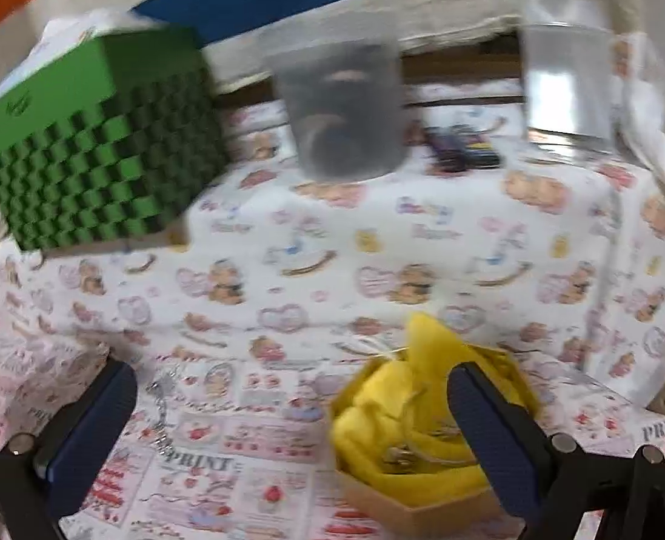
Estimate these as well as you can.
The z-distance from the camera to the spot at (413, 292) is 0.25 m.
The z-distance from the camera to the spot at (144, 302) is 0.28 m.
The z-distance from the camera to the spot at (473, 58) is 0.29 m.
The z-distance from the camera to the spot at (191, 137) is 0.25 m.
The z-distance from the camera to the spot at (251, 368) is 0.29 m.
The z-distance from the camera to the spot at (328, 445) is 0.23 m.
